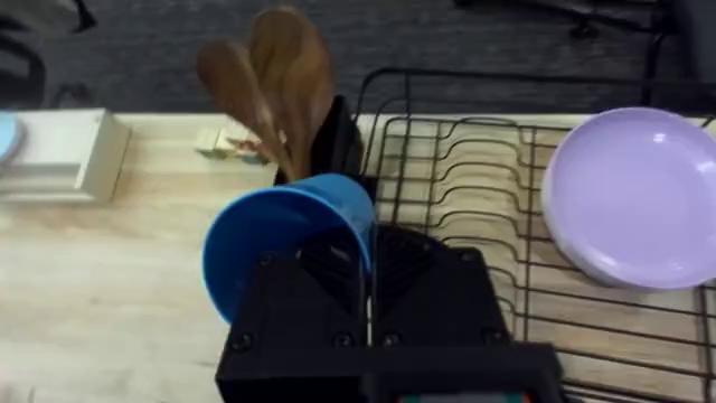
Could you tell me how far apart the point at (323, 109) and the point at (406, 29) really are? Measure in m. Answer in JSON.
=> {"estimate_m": 1.523}
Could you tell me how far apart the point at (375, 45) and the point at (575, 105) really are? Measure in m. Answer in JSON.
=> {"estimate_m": 0.801}
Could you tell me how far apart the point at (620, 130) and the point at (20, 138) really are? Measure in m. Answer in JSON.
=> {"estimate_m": 0.727}
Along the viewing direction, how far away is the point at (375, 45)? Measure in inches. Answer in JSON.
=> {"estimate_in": 66.6}
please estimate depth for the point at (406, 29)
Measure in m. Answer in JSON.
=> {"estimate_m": 1.698}
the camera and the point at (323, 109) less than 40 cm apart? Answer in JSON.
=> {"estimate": true}
